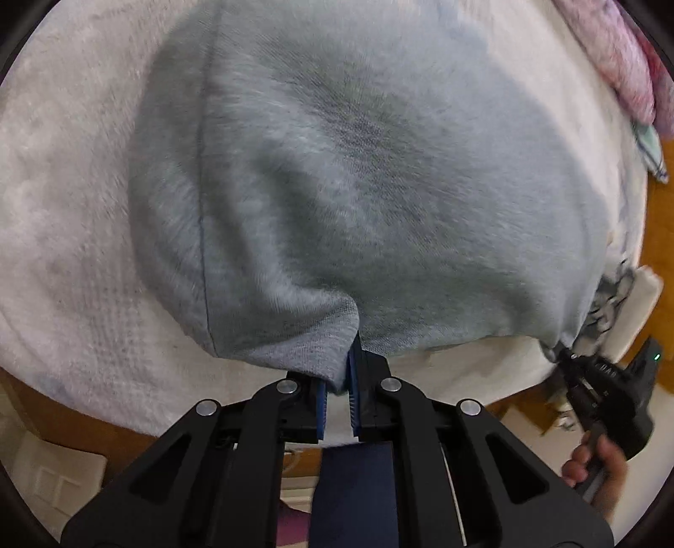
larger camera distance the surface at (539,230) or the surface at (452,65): the surface at (539,230)
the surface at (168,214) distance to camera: 0.080 m
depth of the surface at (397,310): 0.109 m
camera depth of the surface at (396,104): 0.084 m
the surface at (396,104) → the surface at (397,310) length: 0.086 m
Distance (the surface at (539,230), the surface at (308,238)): 0.133 m
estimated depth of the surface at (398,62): 0.079 m
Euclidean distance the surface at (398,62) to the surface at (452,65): 0.038 m
